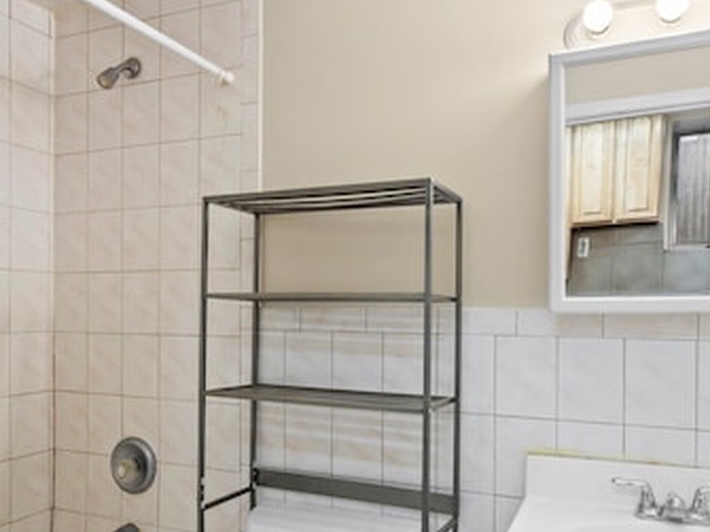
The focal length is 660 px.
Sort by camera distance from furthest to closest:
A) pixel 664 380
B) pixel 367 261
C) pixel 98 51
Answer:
pixel 98 51 > pixel 367 261 > pixel 664 380

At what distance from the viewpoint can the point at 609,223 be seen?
4.84 feet

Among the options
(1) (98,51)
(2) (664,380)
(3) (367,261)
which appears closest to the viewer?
(2) (664,380)

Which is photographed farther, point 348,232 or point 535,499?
point 348,232

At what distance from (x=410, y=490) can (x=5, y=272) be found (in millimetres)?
1402

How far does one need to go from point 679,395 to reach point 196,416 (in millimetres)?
1313

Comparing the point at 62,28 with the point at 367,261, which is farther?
the point at 62,28

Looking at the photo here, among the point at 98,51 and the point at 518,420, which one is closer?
the point at 518,420

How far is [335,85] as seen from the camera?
185cm

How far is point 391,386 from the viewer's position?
66.8 inches

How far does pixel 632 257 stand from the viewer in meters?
1.44

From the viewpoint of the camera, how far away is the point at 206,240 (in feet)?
5.67

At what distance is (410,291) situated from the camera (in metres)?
1.71

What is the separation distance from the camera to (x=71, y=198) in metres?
2.21

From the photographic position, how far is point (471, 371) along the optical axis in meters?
1.62

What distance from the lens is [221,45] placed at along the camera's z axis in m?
2.01

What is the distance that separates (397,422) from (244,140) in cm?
91

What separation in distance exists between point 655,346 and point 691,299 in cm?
13

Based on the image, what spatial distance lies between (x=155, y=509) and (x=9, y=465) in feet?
1.59

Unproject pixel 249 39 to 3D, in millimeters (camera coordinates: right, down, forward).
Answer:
(-299, -639, 1974)

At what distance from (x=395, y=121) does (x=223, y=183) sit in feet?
1.78

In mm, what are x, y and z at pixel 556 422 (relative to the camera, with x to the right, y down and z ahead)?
(480, 375, 1515)

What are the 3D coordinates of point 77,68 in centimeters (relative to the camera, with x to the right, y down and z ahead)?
(-89, -62, 223)
